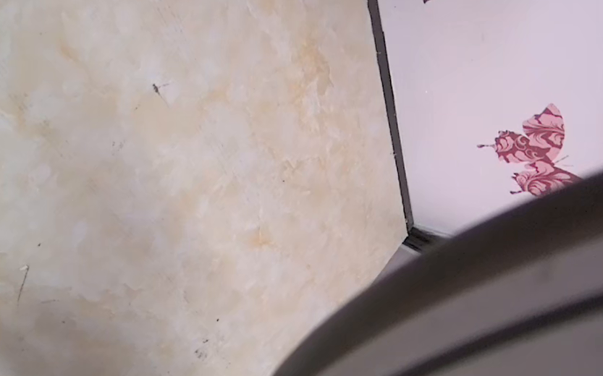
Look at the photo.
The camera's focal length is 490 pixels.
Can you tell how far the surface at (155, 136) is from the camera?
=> 438 mm
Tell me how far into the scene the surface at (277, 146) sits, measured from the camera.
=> 571 mm
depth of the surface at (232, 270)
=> 588 mm
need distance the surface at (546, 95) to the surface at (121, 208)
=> 506 mm
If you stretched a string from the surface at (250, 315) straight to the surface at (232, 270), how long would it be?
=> 93 mm
